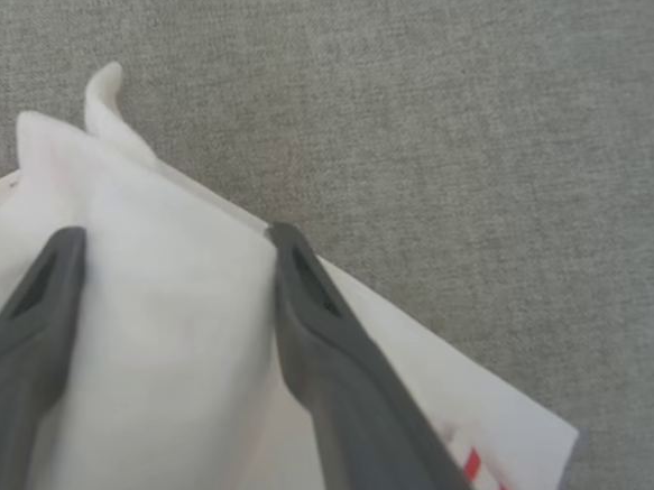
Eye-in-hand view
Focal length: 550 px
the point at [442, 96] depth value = 14.1 centimeters
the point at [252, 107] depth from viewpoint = 13.3 centimeters
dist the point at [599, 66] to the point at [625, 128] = 1.6 centimeters
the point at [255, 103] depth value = 13.3 centimeters
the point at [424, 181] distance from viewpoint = 13.7 centimeters
